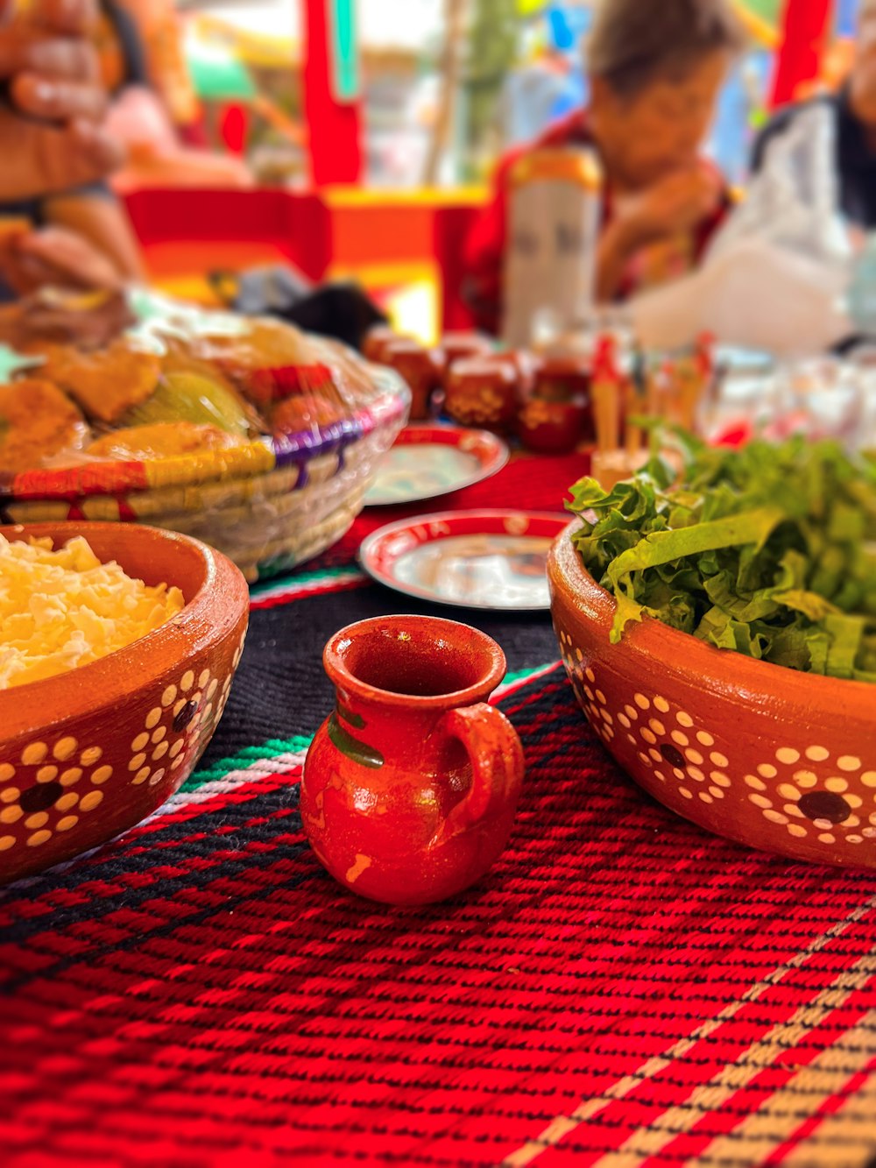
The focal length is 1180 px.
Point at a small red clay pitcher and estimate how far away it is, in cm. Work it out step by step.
Position in the image: (412, 761)
Endpoints: (402, 904), (420, 617)
Span in the image = √((420 - 402)² + (904 - 617)²) = 288 px
Actual span ≈ 8.5 cm
Distance from the camera = focal length × actual span / span in the image = 1180 × 8.5 / 288 = 34.8 cm
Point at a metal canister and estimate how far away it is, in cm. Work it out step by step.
Position in the image: (552, 239)
Endpoints: (526, 344), (568, 146)
Span in the image = √((568 - 526)² + (344 - 146)²) = 202 px
Actual span ≈ 21.9 cm
Distance from the camera = focal length × actual span / span in the image = 1180 × 21.9 / 202 = 127.9 cm
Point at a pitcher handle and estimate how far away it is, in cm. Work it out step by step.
Position in the image: (486, 767)
Endpoints: (476, 826), (490, 705)
Span in the image = √((490 - 476)² + (826 - 705)²) = 122 px
Actual span ≈ 3.5 cm
Distance from the camera = focal length × actual span / span in the image = 1180 × 3.5 / 122 = 33.9 cm
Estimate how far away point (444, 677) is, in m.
0.373
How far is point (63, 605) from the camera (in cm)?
38.1
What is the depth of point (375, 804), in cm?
34.5
